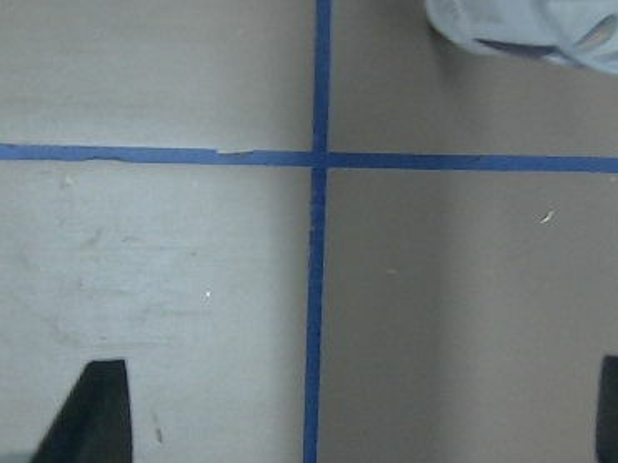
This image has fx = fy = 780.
Can you tell how far the surface at (x=410, y=423) is from the camera? In inches, please.
=> 21.1 inches
Camera distance of the surface at (x=34, y=237)? In inches, please.
=> 19.2 inches
Estimate depth: the surface at (x=520, y=273). In inches, please.
=> 20.1 inches
How much distance separates the camera from the surface at (x=535, y=347)? In inches, please.
=> 20.7 inches
distance the surface at (x=410, y=423) and the surface at (x=34, y=237)
In inches, please.
=> 10.9 inches
Quick one: the surface at (x=543, y=253) or the surface at (x=109, y=408), which is farther out from the camera?
=> The surface at (x=543, y=253)
What distance separates the surface at (x=553, y=42) from the camera? In inches, please.
=> 11.0 inches
